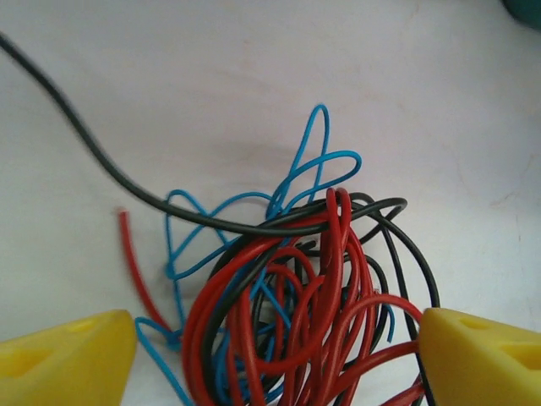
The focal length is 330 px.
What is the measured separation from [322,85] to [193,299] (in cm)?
12.5

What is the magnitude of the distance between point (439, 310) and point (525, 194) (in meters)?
0.247

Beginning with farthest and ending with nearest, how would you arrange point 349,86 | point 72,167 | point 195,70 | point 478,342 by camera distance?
point 349,86
point 195,70
point 72,167
point 478,342

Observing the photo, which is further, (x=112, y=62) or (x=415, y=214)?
(x=415, y=214)

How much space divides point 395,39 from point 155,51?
6.06 inches

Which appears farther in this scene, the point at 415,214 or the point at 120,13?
the point at 415,214

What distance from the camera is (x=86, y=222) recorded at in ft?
0.385

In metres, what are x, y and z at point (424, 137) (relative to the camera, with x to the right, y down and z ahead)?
(0.100, -0.042, 0.214)

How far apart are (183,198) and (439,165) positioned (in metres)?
0.170

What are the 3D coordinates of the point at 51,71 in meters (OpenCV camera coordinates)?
(-0.078, -0.047, 0.118)

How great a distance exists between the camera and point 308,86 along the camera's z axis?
173 mm

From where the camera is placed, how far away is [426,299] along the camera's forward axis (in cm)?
19.7

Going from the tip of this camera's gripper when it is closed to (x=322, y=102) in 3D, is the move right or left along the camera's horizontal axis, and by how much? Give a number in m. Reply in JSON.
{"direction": "right", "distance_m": 0.026}

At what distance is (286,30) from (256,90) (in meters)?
0.040

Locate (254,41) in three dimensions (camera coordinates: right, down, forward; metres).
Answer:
(-0.008, -0.078, 0.160)

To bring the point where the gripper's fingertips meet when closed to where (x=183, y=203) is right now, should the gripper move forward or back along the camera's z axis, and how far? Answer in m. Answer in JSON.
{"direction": "forward", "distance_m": 0.041}

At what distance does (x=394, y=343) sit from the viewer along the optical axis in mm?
181

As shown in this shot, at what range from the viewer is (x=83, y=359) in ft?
0.228

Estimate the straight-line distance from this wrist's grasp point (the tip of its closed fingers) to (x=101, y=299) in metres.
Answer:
0.066

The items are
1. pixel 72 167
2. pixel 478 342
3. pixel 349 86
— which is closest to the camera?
pixel 478 342

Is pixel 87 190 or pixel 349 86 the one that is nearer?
pixel 87 190

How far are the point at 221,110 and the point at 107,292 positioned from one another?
0.284ft

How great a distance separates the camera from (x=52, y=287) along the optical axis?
0.111 m

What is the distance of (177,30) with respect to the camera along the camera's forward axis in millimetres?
142

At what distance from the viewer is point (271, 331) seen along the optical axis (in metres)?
0.139

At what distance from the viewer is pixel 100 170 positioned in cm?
12.2

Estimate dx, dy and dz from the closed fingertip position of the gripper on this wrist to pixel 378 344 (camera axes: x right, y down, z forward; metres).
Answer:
(0.055, 0.040, 0.082)
